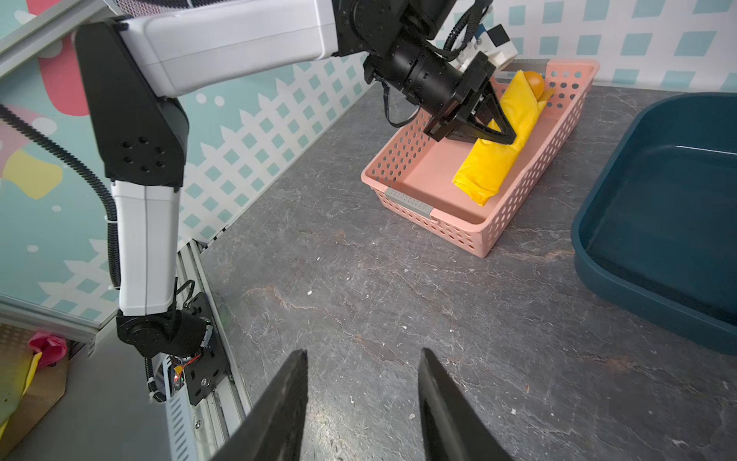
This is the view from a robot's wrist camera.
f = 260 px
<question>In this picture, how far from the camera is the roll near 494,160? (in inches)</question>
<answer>Around 13.6 in.</answer>
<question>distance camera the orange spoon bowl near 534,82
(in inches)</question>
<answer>The depth is 14.0 in.</answer>
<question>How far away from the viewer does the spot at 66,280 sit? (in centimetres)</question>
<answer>It's 56.1 cm away.</answer>
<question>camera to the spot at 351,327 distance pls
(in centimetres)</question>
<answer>Approximately 36.8 cm.</answer>
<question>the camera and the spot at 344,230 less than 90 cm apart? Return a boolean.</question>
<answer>true</answer>
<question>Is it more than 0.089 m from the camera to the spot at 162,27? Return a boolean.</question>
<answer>true</answer>
